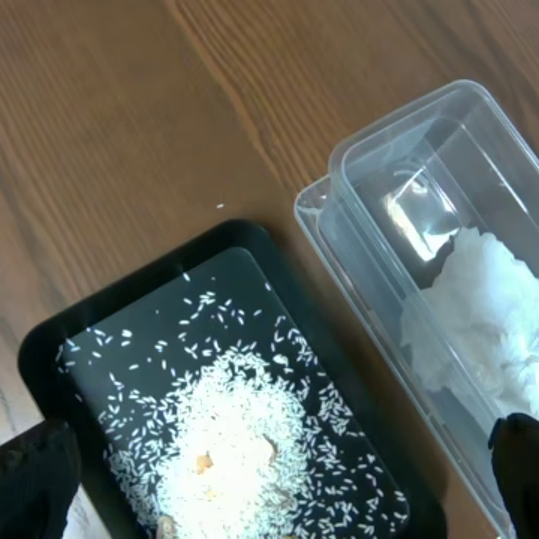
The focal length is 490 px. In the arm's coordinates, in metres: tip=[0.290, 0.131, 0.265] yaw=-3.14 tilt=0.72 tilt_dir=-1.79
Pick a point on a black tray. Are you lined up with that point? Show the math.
Black tray: pixel (54, 382)
Going straight down, the gripper lands at: (207, 401)
Offset right in the image ≈ -0.109 m
Offset up in the image ≈ 0.012 m
Image right, in the arm's axes = (cos(yaw), sin(yaw)) = (cos(-3.14), sin(-3.14)) = (-1.000, -0.002)
Image up, in the arm's axes = (-sin(yaw), cos(yaw)) = (0.002, -1.000)
Move = offset right · image right + offset up · image up = -0.109 · (-1.000, -0.002) + 0.012 · (0.002, -1.000) = (0.109, -0.012) m
Goal = tip + move = (0.290, 0.131) + (0.109, -0.012) = (0.399, 0.119) m
Length of the move = √(0.109² + (-0.012)²) = 0.110 m
Lined up (within 0.02 m)? 0.110 ≥ 0.02, so no
